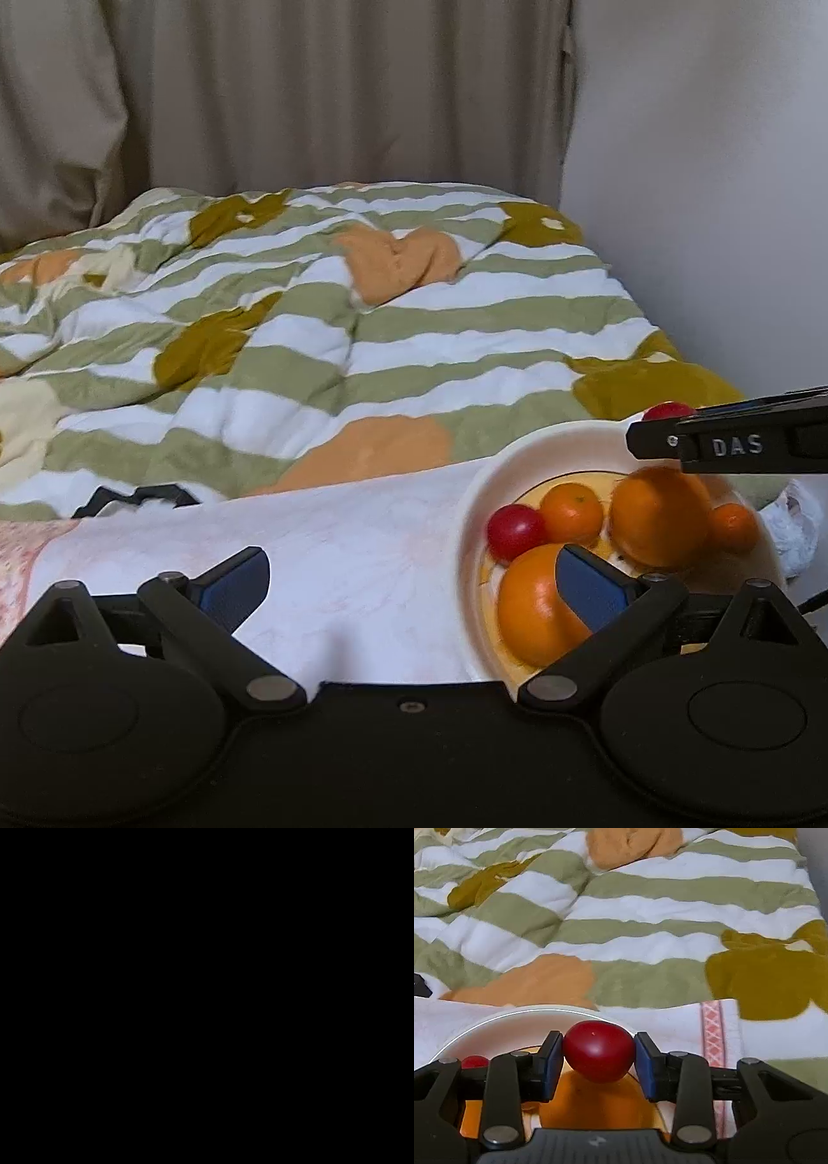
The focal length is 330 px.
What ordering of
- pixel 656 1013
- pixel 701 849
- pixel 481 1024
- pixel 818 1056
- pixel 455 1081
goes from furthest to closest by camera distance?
pixel 701 849
pixel 818 1056
pixel 656 1013
pixel 481 1024
pixel 455 1081

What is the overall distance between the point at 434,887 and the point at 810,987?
2.484 feet

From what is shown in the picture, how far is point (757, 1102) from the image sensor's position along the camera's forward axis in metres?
0.07

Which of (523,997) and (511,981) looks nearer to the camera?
(523,997)

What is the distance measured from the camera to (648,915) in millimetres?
573

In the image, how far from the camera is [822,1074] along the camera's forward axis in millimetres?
315

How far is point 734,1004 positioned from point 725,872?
438 millimetres

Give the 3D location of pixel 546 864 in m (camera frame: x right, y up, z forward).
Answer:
(-0.144, 0.254, 0.594)

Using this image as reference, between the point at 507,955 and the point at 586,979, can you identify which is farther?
the point at 507,955

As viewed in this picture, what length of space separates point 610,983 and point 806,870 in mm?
542

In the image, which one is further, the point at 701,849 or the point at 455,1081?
the point at 701,849

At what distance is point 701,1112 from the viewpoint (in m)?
0.07

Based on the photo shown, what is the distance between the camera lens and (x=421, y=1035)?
25.4cm

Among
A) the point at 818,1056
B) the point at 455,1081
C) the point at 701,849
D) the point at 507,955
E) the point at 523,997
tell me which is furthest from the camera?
the point at 701,849

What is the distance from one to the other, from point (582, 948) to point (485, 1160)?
48.2cm

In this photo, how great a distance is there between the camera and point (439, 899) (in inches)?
24.32

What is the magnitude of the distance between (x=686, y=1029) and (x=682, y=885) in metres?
0.43

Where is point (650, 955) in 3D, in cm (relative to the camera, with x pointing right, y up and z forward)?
(4.2, 5.6, 46.1)

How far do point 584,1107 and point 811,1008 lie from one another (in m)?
0.29

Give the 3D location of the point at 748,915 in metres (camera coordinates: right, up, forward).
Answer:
(0.229, 0.138, 0.544)

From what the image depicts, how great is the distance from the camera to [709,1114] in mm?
69

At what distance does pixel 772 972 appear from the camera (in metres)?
0.38

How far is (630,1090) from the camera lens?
0.582 ft
